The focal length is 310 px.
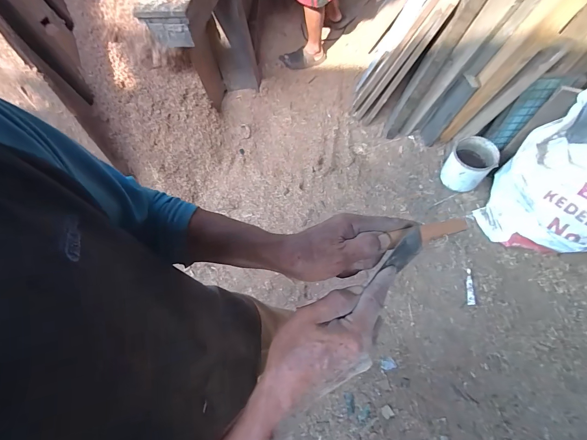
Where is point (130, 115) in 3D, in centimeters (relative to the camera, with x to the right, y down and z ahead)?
(-77.5, -49.7, 144.3)

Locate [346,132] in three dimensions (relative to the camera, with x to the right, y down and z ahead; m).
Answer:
(0.281, -0.469, 1.693)

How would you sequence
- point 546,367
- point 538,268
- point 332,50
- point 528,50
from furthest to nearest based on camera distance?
point 332,50 → point 538,268 → point 546,367 → point 528,50

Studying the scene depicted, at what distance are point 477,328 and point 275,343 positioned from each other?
1331 millimetres

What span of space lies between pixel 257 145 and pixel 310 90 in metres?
0.468

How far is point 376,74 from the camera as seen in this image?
1.526 meters

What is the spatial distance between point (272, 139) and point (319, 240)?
145.5 cm

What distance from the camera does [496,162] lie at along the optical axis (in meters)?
1.355

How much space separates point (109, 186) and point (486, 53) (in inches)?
56.32

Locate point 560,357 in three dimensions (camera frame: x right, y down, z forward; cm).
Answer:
(106.1, 55.0, 126.7)

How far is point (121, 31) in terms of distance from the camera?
4.124 feet

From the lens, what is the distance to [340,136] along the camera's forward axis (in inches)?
66.76

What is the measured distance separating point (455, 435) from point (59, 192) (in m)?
1.470

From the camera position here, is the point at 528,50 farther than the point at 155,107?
No

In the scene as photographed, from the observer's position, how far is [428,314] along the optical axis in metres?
1.330

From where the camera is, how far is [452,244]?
1432mm

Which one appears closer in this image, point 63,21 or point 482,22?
point 482,22

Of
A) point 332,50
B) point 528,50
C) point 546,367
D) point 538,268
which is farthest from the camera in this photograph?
point 332,50

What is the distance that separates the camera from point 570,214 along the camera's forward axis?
1.148 meters

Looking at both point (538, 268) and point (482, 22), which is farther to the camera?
point (538, 268)

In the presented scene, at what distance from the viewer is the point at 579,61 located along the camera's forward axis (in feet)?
3.959

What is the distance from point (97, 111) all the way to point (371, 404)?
1738 millimetres

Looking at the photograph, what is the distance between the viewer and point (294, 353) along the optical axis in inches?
10.28
